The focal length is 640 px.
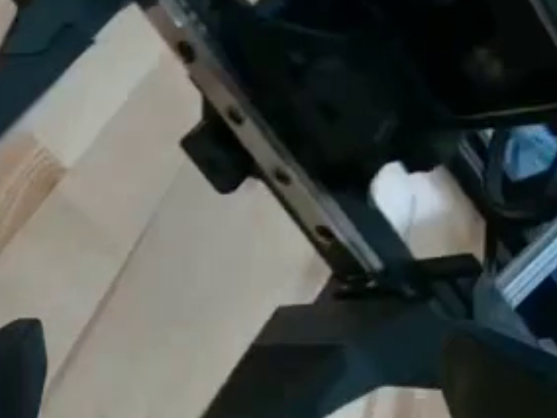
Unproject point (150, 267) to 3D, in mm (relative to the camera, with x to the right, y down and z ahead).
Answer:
(-59, 27, 282)

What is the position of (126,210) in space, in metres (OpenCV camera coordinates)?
(-0.070, 0.001, 0.284)

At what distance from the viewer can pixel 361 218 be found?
172 millimetres

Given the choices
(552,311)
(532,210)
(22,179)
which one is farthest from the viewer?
(552,311)

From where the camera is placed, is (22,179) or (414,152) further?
(22,179)

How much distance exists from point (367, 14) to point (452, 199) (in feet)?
1.430

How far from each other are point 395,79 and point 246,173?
0.050 meters

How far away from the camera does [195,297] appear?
297mm

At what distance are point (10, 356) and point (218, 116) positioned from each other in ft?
0.325

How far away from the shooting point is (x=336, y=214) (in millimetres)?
169

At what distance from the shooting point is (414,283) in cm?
16.8

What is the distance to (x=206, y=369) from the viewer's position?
0.940ft

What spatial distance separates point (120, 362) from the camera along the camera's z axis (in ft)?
0.828

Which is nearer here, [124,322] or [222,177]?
[222,177]

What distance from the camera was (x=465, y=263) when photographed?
0.169 meters

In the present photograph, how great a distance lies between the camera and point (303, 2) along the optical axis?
0.149m

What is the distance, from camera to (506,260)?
1.901 feet

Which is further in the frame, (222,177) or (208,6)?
(222,177)

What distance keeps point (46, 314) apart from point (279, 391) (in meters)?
0.125

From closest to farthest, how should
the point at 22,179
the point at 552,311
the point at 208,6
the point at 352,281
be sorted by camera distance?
the point at 208,6, the point at 352,281, the point at 22,179, the point at 552,311

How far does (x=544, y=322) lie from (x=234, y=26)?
582mm

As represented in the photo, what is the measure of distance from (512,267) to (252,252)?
0.284m

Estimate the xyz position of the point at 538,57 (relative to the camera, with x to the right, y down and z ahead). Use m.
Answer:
(0.047, -0.027, 0.124)
